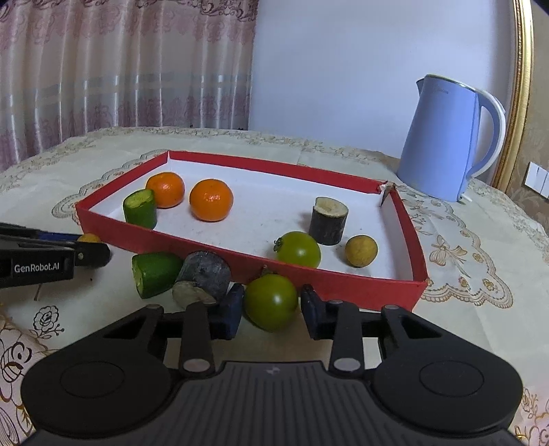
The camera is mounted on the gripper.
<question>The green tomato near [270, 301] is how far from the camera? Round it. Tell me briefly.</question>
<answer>14 cm, roughly.</answer>
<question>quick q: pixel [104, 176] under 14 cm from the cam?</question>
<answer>Nope</answer>
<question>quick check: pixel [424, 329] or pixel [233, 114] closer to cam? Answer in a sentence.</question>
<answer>Pixel [424, 329] is the nearer one.</answer>
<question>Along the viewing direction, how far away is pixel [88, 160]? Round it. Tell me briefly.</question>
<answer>Looks like 41 cm.</answer>
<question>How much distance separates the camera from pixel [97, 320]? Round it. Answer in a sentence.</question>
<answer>It's roughly 14 cm from the lens.</answer>
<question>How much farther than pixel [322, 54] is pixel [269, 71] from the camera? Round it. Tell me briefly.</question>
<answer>by 18 cm</answer>
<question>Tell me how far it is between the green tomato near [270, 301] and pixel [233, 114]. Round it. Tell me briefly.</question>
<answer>Somewhere around 138 cm.</answer>
